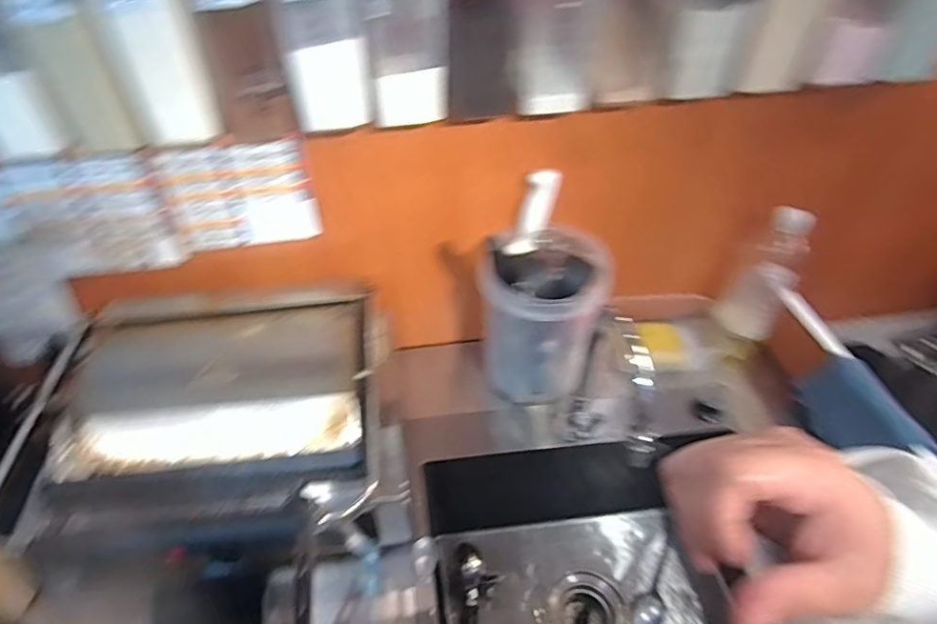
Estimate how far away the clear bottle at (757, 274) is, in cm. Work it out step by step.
Edges: (799, 208), (732, 338)
Actual size: about 22.1 cm
Size in the image = sqrt((799 - 732)^2 + (338 - 208)^2) = 146 px
Focal length: about 570 px
Distance = focal length * actual size / size in the image = 570 * 22.1 / 146 = 86.3 cm
